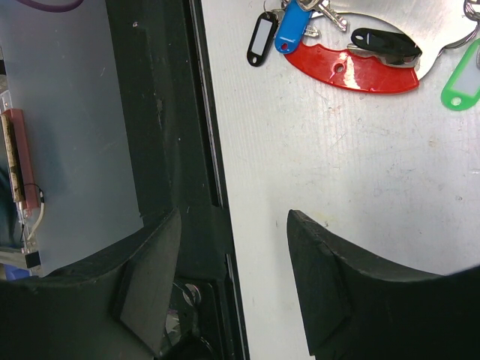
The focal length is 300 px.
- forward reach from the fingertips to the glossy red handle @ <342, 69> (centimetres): 14.2
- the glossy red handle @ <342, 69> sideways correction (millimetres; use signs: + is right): +88
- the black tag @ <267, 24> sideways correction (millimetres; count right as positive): +30
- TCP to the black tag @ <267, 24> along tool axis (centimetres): 20.2
